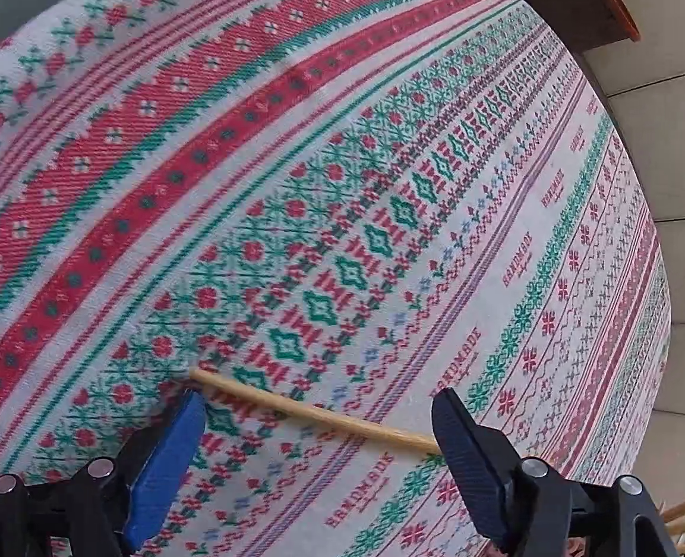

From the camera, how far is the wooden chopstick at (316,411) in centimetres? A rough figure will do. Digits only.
13
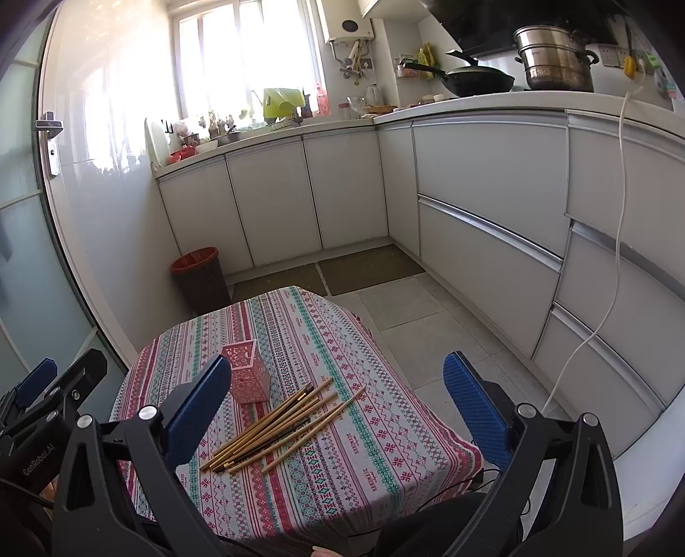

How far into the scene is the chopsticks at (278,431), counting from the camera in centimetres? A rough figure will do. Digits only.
40
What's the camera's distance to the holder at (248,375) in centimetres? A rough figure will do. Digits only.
42
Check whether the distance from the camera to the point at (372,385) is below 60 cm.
Yes
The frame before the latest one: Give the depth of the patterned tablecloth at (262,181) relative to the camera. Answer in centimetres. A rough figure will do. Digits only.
13
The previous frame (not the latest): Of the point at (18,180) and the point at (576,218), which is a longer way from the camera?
point at (576,218)
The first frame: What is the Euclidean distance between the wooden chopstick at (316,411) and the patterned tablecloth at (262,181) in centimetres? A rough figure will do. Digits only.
9
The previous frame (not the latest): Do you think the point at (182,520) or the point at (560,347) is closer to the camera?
point at (182,520)
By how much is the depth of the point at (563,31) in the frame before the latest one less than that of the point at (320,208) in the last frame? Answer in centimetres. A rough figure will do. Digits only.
87
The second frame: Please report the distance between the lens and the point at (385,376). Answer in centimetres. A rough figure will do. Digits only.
48
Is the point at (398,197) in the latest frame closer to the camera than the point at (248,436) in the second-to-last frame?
No
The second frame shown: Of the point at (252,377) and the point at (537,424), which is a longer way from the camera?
point at (252,377)
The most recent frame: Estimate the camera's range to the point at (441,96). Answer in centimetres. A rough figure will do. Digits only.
116
